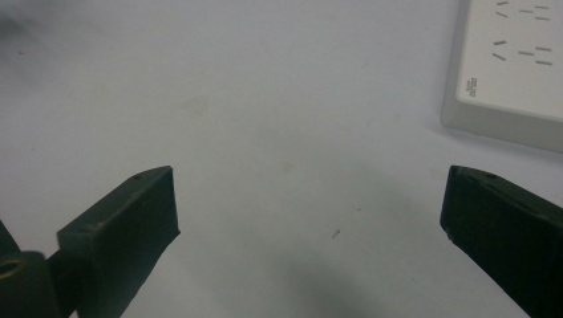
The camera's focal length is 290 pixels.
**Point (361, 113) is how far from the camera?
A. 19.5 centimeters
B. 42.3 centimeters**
A

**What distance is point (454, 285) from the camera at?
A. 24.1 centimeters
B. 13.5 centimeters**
B

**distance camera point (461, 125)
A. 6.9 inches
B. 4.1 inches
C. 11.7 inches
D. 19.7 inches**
A

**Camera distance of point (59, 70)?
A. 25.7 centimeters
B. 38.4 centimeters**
A

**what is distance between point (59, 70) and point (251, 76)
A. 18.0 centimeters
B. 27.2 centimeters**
A

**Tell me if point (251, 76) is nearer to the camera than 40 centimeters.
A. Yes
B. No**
A

